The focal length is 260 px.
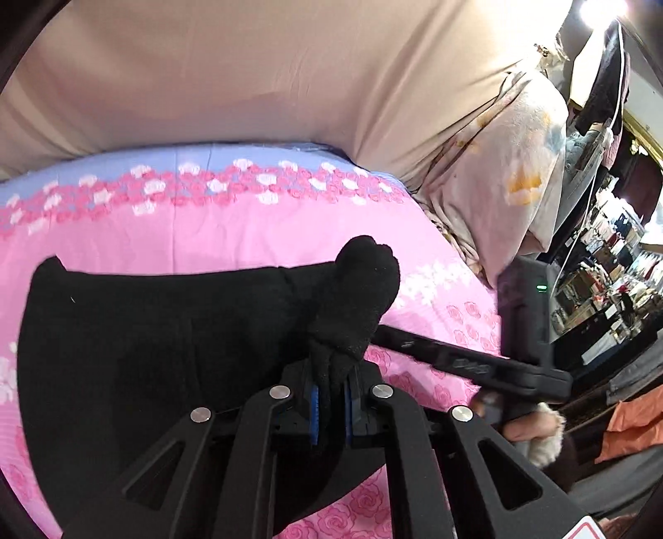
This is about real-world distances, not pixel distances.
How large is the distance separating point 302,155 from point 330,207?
0.185 m

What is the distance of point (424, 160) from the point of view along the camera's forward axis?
0.636 metres

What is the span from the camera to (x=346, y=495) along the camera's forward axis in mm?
159

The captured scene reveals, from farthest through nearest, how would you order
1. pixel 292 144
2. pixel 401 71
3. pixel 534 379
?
pixel 292 144 > pixel 401 71 > pixel 534 379

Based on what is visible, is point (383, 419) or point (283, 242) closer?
point (383, 419)

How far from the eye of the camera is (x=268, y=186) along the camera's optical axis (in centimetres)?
41.3

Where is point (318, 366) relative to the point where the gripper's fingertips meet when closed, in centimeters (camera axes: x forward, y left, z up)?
(-3.6, 0.6, 0.0)

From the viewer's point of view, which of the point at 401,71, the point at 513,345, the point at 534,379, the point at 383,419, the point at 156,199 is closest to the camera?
the point at 383,419

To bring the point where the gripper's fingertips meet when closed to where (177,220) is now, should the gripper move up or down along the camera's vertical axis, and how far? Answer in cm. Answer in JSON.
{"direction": "up", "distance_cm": 11.1}

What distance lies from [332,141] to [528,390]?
24.16 inches

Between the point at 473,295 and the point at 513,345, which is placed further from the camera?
the point at 473,295

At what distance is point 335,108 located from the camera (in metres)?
0.455

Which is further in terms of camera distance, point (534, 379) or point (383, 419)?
point (534, 379)

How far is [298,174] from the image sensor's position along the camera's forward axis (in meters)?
0.473

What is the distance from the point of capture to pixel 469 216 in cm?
59.6

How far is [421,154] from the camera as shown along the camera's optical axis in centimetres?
61.5

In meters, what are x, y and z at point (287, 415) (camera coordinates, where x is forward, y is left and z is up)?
(0.072, 0.015, -0.044)

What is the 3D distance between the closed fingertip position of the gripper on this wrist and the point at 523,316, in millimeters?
147

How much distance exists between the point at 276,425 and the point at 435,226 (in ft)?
1.997

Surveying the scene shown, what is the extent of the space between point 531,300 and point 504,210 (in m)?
0.505

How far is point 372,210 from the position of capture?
504mm

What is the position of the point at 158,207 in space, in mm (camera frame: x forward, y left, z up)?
(289, 247, 98)

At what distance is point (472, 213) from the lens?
587 mm

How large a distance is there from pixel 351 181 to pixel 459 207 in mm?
305

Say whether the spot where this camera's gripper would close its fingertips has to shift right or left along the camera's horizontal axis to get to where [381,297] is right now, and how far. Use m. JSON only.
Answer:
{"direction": "right", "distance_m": 0.023}

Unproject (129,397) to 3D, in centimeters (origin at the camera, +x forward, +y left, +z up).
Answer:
(11.6, 13.8, -8.1)

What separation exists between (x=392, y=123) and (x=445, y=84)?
17.6 centimetres
